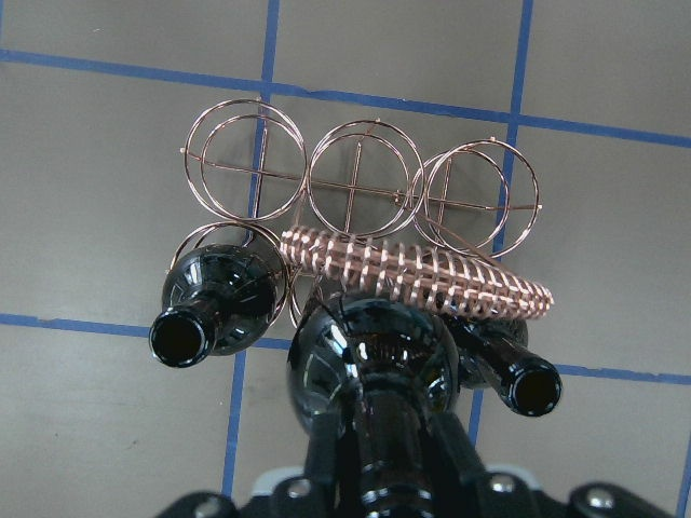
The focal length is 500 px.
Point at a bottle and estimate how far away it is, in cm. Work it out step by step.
Position in the image: (219, 288)
Endpoints: (194, 250), (224, 354)
Size in pixels = √((224 - 194)² + (354 - 250)²) = 108 px
True size ≈ 6.7 cm
Distance from the camera = focal length · true size / size in pixels = 500 · 6.7 / 108 = 31.0 cm
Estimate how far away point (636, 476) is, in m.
0.518
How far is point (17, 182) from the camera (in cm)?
45.0
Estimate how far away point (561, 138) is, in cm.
48.0
